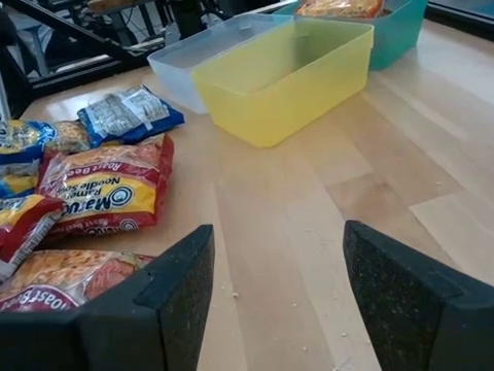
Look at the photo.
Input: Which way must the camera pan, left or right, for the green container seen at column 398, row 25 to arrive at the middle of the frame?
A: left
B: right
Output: B
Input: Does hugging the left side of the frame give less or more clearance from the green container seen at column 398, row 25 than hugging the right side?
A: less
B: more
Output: B
